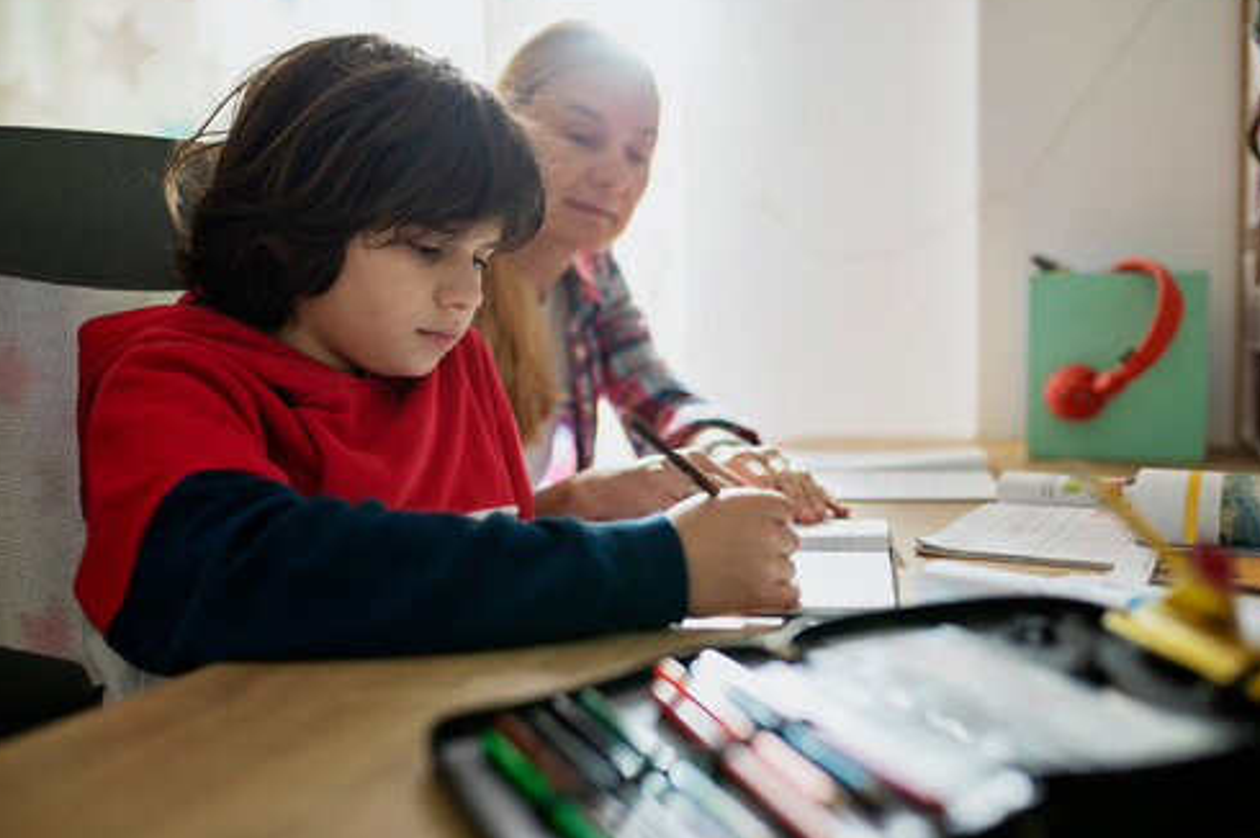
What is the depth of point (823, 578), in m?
0.714
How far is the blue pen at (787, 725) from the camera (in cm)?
32.0
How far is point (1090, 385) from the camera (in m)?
1.334
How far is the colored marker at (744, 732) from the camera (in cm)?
33.3
